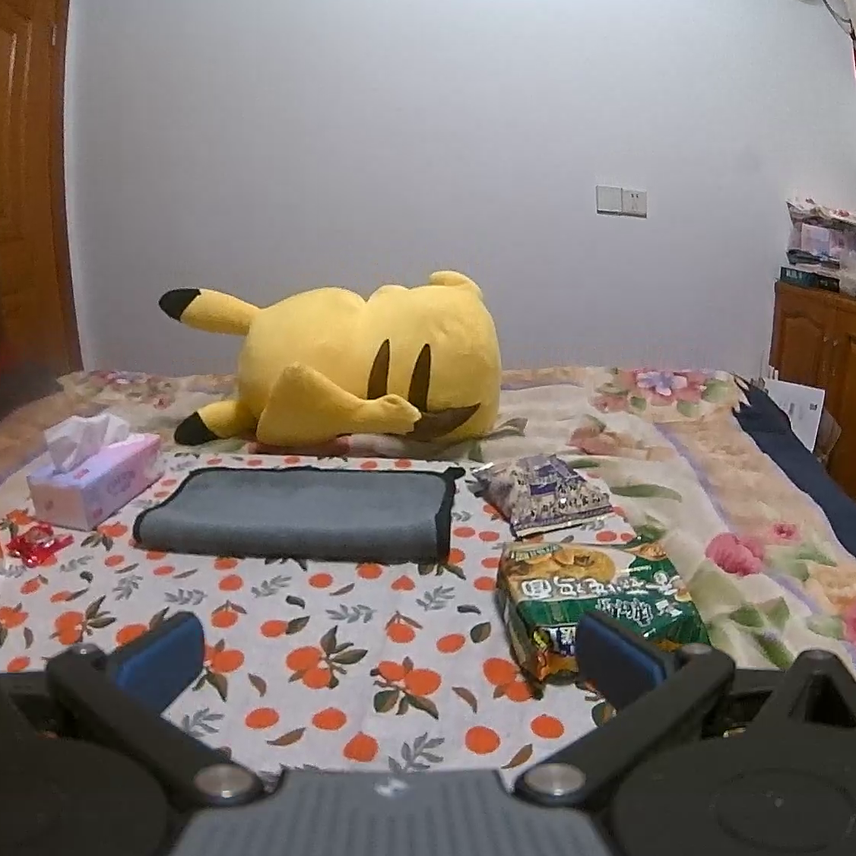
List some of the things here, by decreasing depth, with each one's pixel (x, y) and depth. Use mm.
white light switch: [609, 200]; 1566 mm
white light switch: [634, 202]; 1553 mm
yellow Pikachu plush toy: [318, 366]; 766 mm
gray folded cloth: [311, 512]; 560 mm
pink tissue box: [81, 499]; 531 mm
red candy wrapper: [39, 544]; 497 mm
green snack bag: [545, 589]; 385 mm

